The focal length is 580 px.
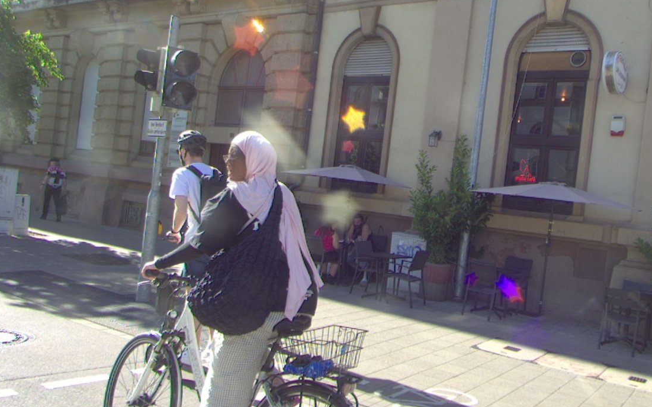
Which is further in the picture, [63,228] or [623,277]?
[63,228]

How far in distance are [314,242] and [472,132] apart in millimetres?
8529

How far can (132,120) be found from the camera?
1768 centimetres

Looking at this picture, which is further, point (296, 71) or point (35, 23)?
point (35, 23)

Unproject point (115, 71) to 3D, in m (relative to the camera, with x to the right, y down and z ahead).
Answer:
(-5.97, -3.68, 18.01)

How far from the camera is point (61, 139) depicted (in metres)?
20.0

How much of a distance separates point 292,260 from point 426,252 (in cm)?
672

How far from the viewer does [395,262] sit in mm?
10834

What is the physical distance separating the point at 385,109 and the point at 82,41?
997 cm

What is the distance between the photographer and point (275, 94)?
1378 cm

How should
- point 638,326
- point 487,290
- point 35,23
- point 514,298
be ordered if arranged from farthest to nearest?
1. point 35,23
2. point 514,298
3. point 487,290
4. point 638,326

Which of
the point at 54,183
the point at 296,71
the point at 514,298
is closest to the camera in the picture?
the point at 514,298

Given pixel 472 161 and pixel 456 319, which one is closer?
pixel 456 319

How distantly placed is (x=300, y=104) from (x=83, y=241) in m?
5.80

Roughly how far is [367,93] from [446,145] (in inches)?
95.8

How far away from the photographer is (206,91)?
15498 millimetres

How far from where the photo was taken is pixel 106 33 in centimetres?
1858

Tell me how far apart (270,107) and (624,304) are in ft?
29.9

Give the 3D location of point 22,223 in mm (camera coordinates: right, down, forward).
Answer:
(-6632, 440, 14037)

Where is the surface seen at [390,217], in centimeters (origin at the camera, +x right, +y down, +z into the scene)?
(134, 28, 1176)

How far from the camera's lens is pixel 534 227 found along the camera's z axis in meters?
9.68

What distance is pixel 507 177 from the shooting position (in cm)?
1039

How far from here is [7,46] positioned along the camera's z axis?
1479 cm
